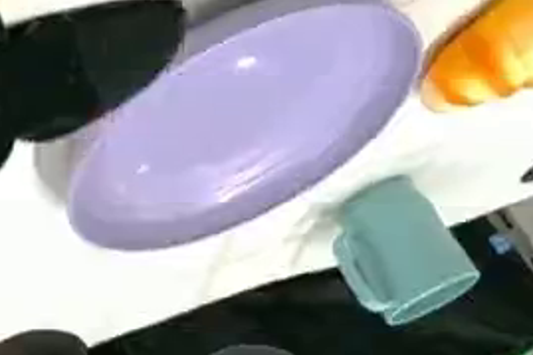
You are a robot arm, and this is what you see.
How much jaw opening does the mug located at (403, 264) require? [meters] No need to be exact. 0.08 meters.
